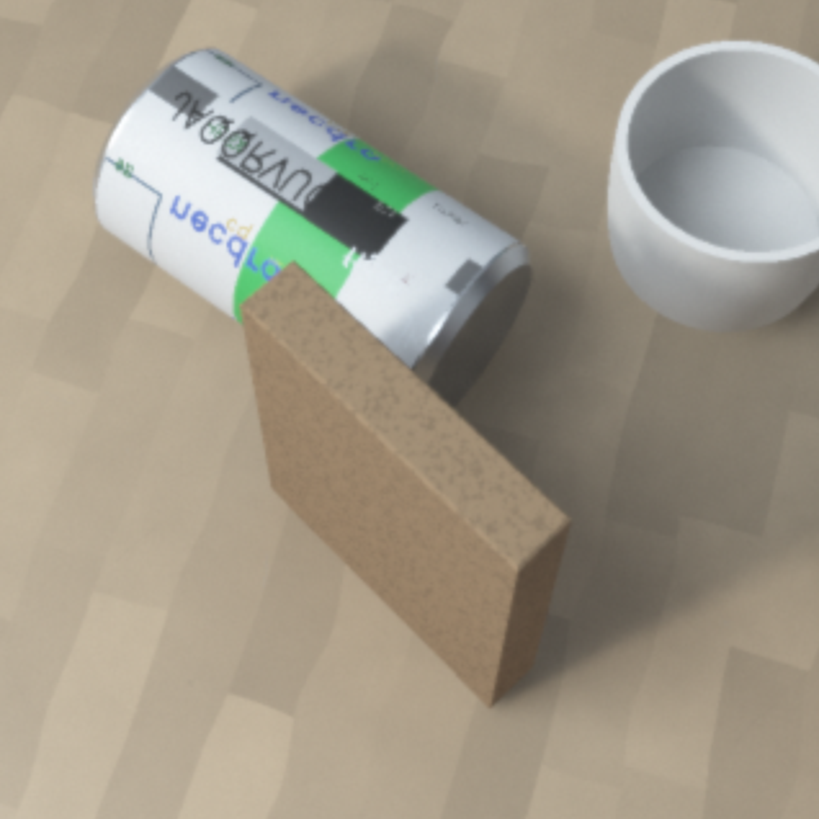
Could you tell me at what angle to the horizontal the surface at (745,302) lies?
86 degrees
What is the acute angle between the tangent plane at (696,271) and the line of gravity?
1 degree
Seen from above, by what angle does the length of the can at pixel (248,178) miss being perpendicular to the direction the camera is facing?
37 degrees
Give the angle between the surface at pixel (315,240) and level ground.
22 degrees
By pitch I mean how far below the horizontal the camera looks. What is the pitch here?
67 degrees
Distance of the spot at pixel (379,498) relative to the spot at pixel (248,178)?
112 mm
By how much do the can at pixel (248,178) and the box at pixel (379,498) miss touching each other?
11 mm
